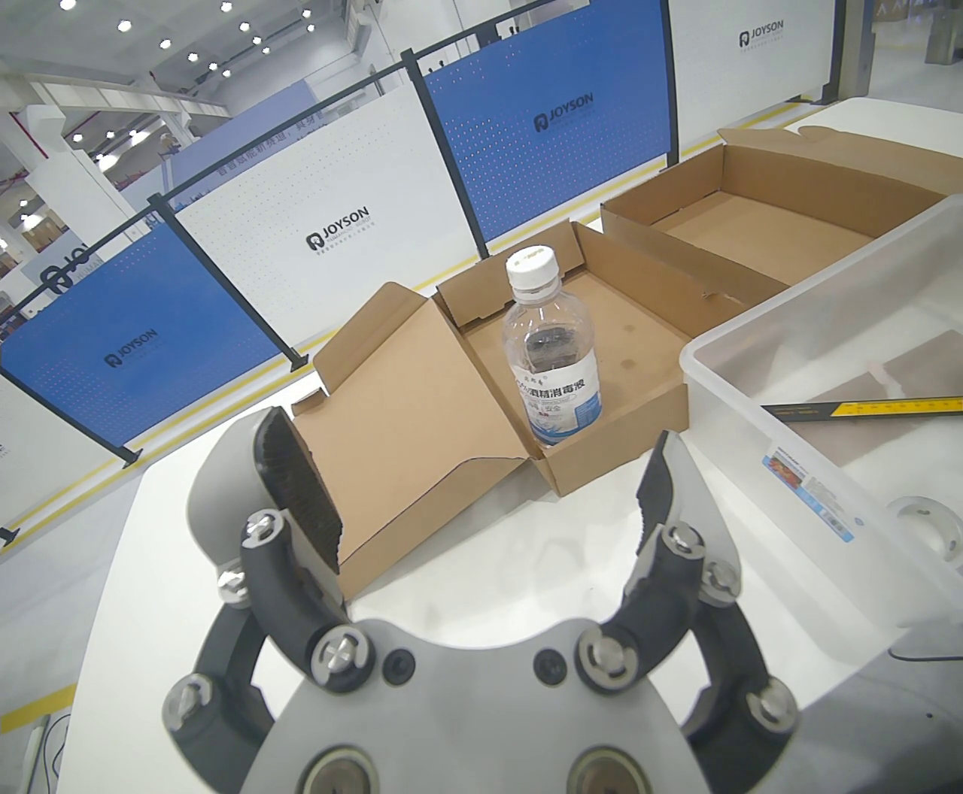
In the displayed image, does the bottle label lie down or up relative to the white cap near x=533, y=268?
Down.

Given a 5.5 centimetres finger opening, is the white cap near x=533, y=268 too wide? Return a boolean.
False

